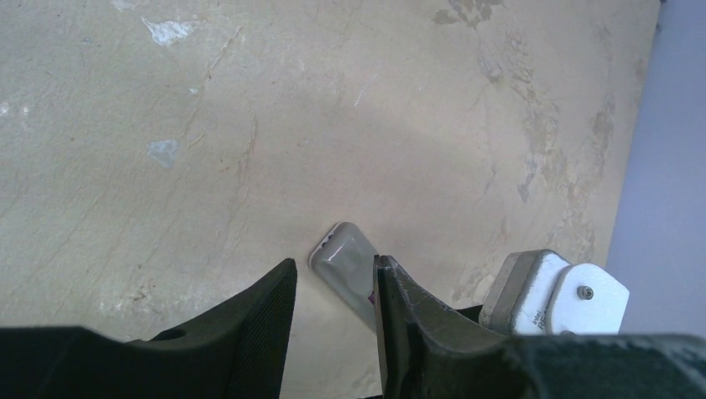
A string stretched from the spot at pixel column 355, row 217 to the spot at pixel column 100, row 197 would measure 17.9cm.
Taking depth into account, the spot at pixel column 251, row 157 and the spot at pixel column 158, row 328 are 12.5cm apart.
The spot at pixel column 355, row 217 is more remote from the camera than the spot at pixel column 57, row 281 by 11.6cm.
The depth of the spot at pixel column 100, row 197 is 19.8cm.
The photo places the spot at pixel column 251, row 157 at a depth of 24.6cm.
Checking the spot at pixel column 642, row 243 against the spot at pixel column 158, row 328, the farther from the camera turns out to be the spot at pixel column 642, row 243.
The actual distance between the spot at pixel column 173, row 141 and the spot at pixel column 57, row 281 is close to 9.7cm.
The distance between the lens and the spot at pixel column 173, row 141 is 21.6cm.
